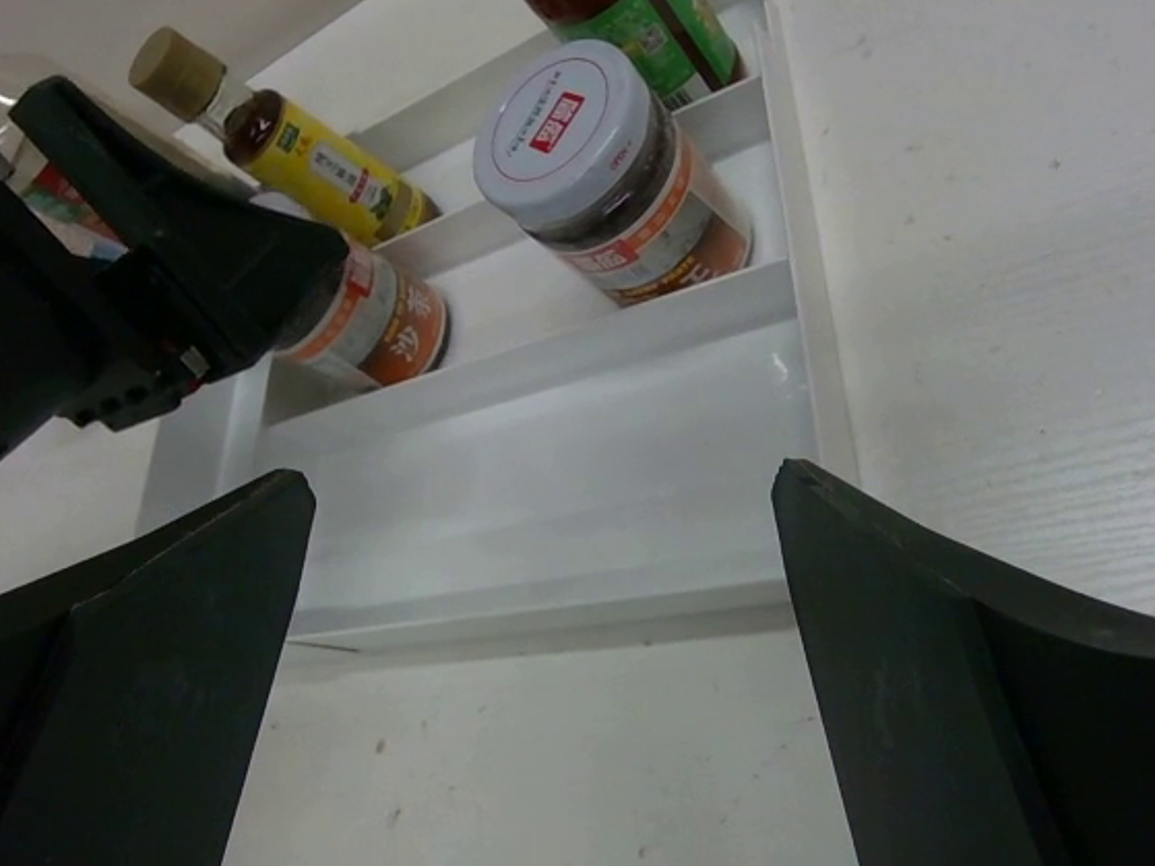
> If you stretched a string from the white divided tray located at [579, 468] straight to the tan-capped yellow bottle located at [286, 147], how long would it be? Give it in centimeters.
About 19 centimeters
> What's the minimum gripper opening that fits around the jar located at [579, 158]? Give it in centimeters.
About 6 centimeters
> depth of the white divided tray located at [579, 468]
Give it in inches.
About 13 inches
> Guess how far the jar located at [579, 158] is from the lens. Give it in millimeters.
About 239 millimeters
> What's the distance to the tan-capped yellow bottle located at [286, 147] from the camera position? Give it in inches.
About 14 inches
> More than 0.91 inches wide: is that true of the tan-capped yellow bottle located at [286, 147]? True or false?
True
